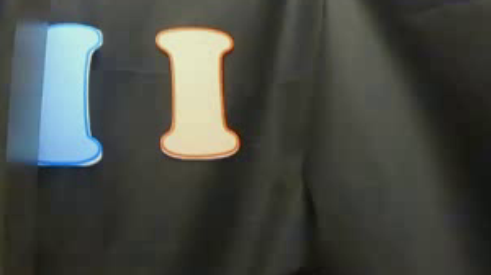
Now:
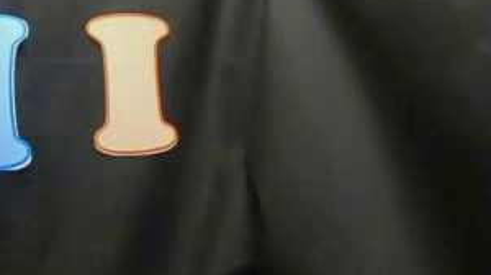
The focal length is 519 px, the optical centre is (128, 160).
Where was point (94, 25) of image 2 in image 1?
[163, 37]
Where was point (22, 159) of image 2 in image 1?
[93, 156]
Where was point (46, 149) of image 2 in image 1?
[116, 149]
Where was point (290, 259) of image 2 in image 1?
[341, 261]
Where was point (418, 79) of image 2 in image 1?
[460, 85]
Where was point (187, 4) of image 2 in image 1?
[251, 21]
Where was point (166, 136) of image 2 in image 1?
[228, 142]
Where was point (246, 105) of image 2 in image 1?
[305, 115]
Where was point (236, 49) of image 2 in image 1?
[296, 63]
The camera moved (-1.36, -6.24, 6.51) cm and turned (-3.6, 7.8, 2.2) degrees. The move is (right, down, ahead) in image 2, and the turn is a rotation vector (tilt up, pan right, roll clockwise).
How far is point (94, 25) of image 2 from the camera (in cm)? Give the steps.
Match in image 1: (163, 37)
Lens distortion: too large to triangulate
Depth ~ 93.7 cm
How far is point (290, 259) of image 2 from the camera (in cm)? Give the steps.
Match in image 1: (341, 261)
Lens distortion: too large to triangulate
Depth ~ 93.5 cm
